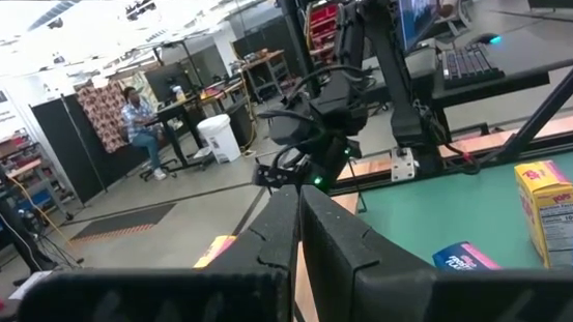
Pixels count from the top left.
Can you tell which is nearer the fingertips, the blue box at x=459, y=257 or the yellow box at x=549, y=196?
blue box
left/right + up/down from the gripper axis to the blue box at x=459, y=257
right: 18.7 cm; down: 17.6 cm
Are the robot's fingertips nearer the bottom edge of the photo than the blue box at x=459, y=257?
no
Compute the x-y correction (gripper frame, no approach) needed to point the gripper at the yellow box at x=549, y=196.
right: 32.1 cm; down: 14.0 cm
